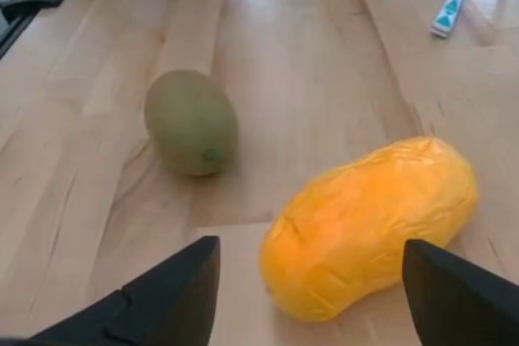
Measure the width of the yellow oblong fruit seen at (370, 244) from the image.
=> It's about 5.3 cm across.
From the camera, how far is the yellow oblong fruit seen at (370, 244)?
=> 16.3 cm from the camera.
